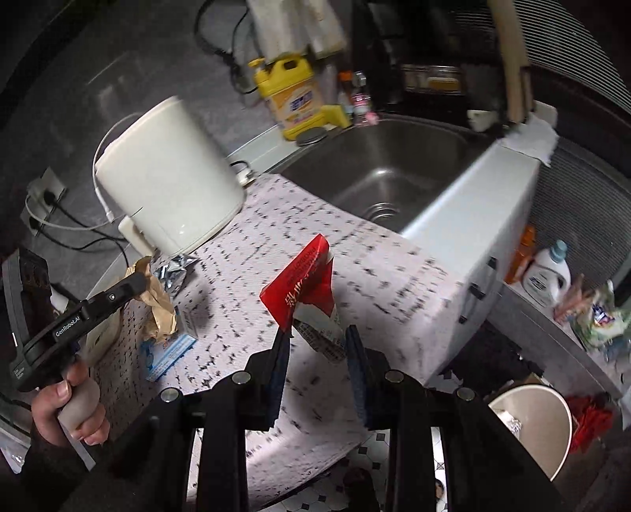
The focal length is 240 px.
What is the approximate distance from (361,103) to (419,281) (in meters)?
0.372

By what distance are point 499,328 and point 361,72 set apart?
108.6 centimetres

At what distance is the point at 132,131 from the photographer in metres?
0.232

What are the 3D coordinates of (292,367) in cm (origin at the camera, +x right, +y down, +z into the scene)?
(-2.2, 9.4, 21.8)

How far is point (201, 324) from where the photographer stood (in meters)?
0.297

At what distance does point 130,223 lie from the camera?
381 mm

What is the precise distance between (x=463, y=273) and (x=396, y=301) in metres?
0.075

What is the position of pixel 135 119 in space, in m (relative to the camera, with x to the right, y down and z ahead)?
(-0.419, -0.349, 0.362)

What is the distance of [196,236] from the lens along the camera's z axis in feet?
1.277

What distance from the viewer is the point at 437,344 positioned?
0.258 m

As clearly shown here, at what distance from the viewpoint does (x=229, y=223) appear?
0.417m

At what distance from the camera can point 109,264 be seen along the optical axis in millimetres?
493

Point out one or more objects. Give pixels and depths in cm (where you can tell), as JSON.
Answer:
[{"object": "cream bin", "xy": [532, 425]}, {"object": "steel sink", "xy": [394, 169], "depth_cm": 55.3}]

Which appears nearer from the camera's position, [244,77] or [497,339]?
[244,77]

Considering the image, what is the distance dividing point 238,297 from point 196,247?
0.172 meters

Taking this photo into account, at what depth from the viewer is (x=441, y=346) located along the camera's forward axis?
0.288m

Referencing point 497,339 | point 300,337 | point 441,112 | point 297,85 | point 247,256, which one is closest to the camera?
point 300,337

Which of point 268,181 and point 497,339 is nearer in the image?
point 268,181
